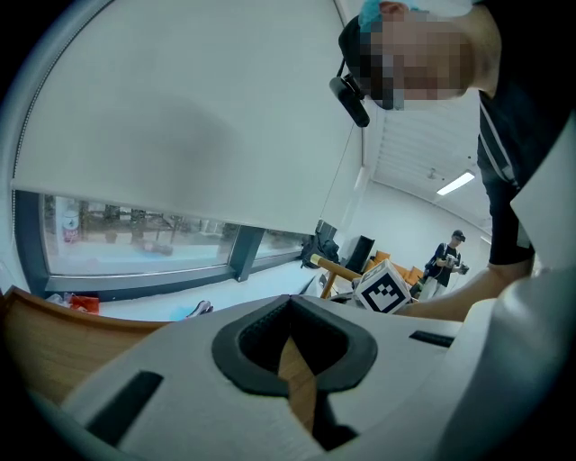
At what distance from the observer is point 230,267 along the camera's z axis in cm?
77.2

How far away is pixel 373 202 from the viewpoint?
340.7 centimetres

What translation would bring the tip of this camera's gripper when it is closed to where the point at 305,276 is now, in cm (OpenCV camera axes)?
(15.8, 40.1, 111.6)

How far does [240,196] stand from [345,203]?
7.467 feet

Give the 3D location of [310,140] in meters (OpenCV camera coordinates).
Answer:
(0.142, -0.546, 0.742)

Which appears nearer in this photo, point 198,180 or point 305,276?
point 198,180

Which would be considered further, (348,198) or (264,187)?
(348,198)

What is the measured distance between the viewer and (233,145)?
392 mm

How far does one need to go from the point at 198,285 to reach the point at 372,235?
392.9 cm

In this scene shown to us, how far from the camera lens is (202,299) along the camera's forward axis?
50.2 cm

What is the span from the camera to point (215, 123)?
0.312 metres

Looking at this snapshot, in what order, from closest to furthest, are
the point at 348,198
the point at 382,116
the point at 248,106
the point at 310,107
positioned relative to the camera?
the point at 248,106 → the point at 310,107 → the point at 382,116 → the point at 348,198

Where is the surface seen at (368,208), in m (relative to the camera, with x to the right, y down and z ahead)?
(2.252, -0.563, 3.444)

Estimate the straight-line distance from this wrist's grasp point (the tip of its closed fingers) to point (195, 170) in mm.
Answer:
412

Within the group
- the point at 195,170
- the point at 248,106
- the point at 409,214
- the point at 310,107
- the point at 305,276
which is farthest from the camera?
the point at 409,214

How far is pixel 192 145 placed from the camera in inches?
11.39

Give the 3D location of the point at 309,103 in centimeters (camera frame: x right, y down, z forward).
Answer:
(11.8, -69.0, 58.9)

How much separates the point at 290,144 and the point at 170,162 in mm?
533

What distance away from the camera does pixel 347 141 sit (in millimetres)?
1362

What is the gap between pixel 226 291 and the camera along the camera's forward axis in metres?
0.627

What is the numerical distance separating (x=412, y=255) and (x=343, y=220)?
7.840 feet

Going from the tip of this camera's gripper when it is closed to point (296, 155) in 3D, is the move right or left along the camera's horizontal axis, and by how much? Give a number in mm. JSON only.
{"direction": "right", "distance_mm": 40}

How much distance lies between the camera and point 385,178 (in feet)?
10.616

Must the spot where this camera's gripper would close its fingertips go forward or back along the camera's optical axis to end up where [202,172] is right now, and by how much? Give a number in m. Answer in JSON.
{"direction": "forward", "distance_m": 0.238}

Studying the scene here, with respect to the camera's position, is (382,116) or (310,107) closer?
(310,107)

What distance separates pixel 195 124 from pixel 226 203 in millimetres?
268

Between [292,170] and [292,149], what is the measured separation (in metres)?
0.114
